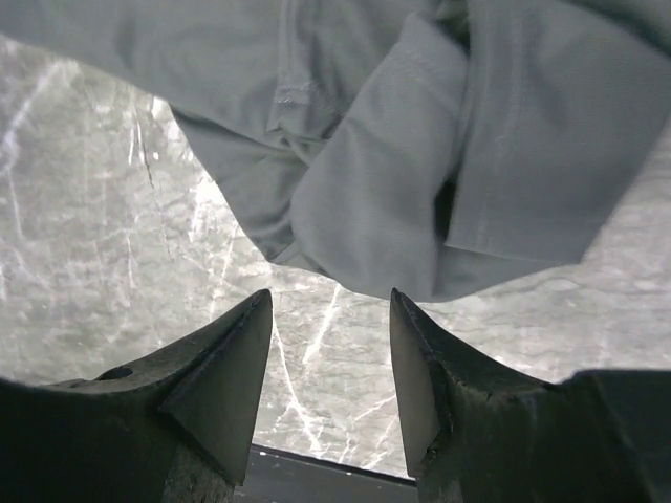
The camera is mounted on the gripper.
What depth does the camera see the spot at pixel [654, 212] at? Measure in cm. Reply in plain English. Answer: The spot at pixel [654, 212] is at a depth of 19.6 centimeters.
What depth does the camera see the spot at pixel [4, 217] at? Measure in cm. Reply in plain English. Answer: The spot at pixel [4, 217] is at a depth of 32.5 centimeters.
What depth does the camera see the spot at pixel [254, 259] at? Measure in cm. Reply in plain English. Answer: The spot at pixel [254, 259] is at a depth of 27.4 centimeters.
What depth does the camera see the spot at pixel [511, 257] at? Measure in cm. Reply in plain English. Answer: The spot at pixel [511, 257] is at a depth of 19.7 centimeters.
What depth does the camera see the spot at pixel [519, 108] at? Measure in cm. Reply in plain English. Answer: The spot at pixel [519, 108] is at a depth of 16.8 centimeters.
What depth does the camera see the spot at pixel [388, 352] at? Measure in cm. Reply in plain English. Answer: The spot at pixel [388, 352] is at a depth of 27.7 centimeters.
